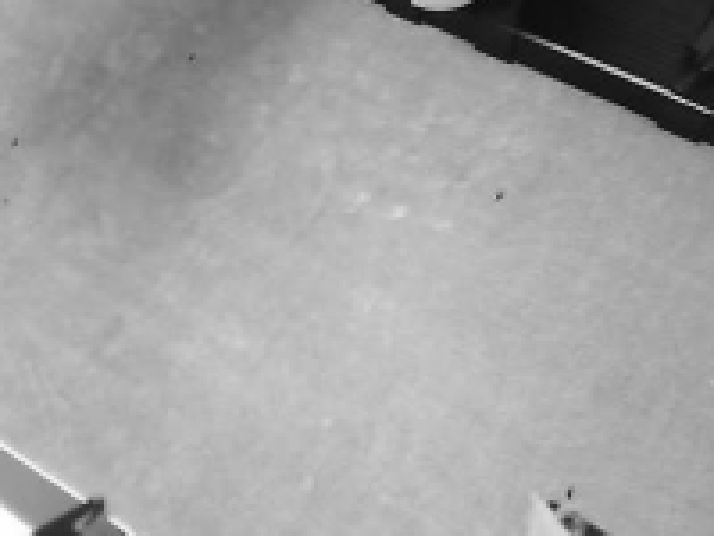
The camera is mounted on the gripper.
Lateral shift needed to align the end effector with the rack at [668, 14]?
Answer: 18.5 centimeters right, roughly.
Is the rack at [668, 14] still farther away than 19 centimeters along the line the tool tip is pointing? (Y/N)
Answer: Y
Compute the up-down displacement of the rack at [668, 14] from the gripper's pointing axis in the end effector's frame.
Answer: Just 7.5 centimeters up.
